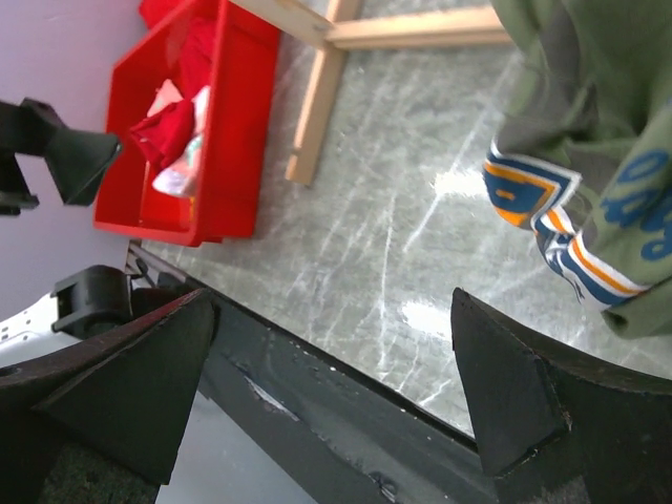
| foreground pick, point [48, 481] vs point [164, 380] | point [48, 481] |
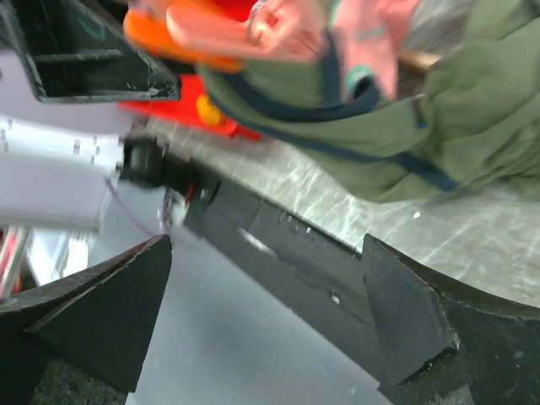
| foreground pick, point [115, 153] vs point [170, 44] | point [170, 44] |
